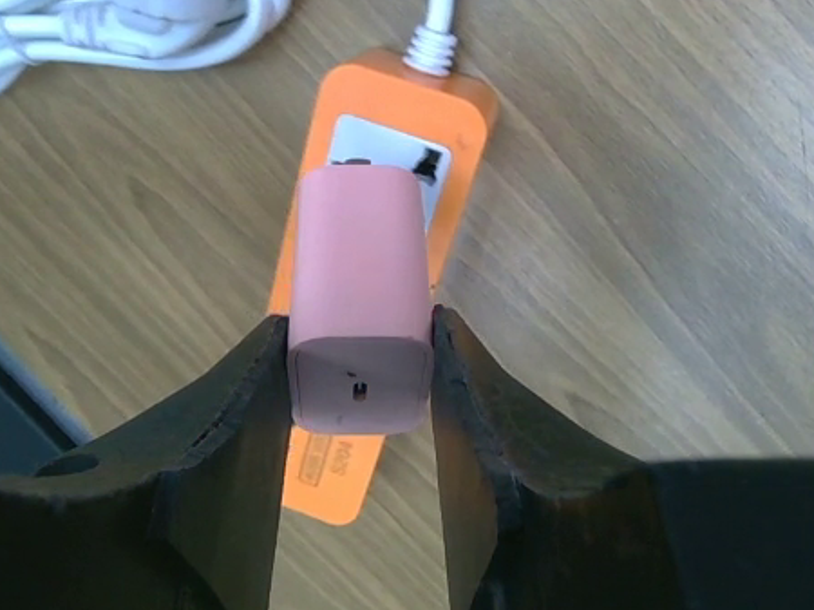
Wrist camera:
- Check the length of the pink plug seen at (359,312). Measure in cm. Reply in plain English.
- My estimate is 5.5 centimetres.
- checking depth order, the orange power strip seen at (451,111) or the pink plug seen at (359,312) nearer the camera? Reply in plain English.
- The closer one is the pink plug.
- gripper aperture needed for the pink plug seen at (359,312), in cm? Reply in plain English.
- Maybe 2.5 centimetres.
